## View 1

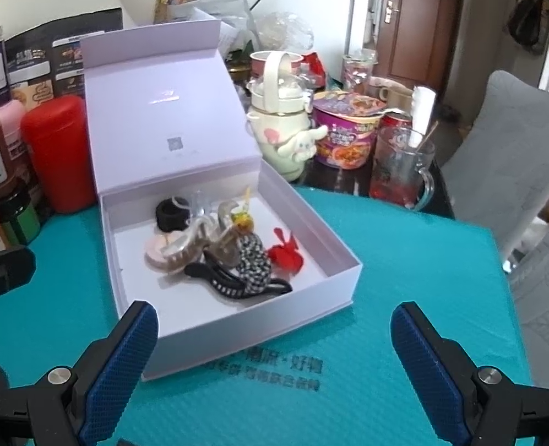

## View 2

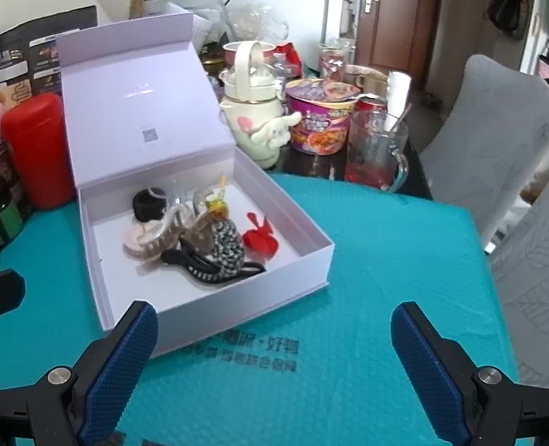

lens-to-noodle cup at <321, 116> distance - 52.9 cm
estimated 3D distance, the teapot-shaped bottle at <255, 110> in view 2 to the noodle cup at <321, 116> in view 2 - 13.0 cm
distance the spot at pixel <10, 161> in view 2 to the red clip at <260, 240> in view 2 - 39.1 cm
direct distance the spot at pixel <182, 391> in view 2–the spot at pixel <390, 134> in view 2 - 39.9 cm
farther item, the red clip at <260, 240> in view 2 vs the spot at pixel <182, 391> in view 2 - the red clip at <260, 240> in view 2
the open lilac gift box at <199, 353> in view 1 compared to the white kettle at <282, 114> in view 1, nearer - the open lilac gift box
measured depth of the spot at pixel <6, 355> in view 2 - 24.2 cm
